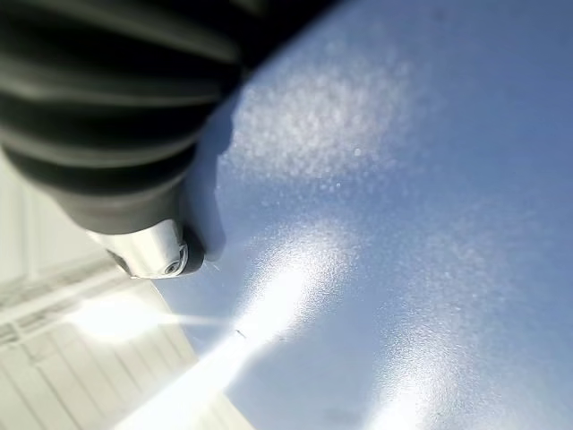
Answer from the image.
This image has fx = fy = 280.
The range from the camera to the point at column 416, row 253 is 0.067 m.
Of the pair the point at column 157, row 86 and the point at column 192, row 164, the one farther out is the point at column 192, row 164.
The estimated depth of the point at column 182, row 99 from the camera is 0.066 m.
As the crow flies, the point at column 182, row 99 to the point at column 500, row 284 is 0.082 m.
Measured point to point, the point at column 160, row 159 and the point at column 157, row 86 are 0.017 m apart.
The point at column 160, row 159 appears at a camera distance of 0.071 m.
